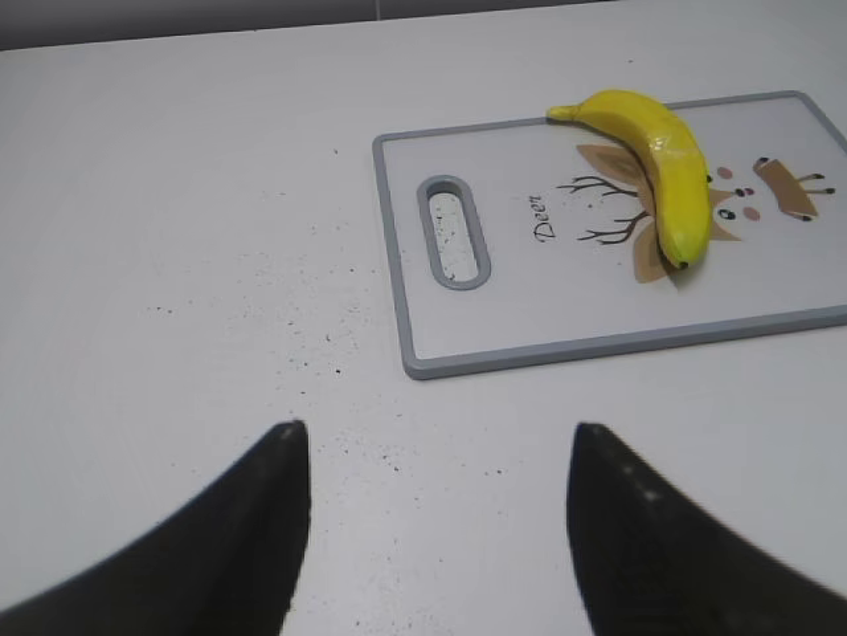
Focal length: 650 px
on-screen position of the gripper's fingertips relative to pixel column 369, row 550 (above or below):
above
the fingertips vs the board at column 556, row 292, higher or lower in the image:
lower
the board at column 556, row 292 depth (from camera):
40.7 cm
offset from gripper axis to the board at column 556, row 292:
right: 7.7 cm; down: 6.6 cm
